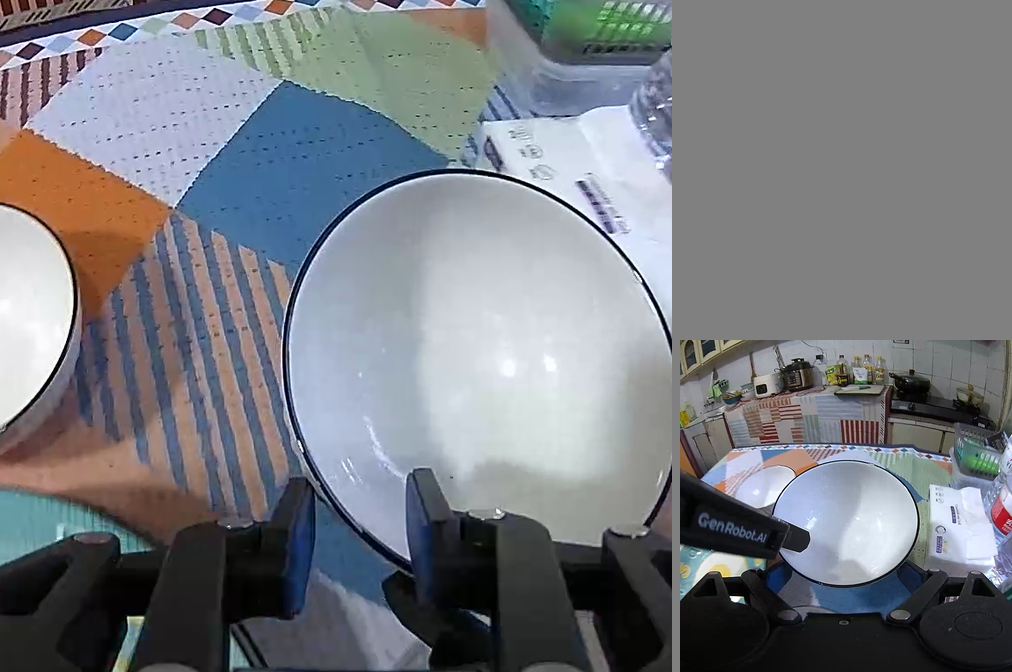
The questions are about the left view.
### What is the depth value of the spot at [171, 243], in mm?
about 332 millimetres

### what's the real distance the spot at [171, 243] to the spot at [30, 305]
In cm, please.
about 8.5 centimetres

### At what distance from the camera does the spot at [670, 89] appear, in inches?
about 12.7 inches

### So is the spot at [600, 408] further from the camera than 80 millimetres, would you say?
yes

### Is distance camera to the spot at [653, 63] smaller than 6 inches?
no

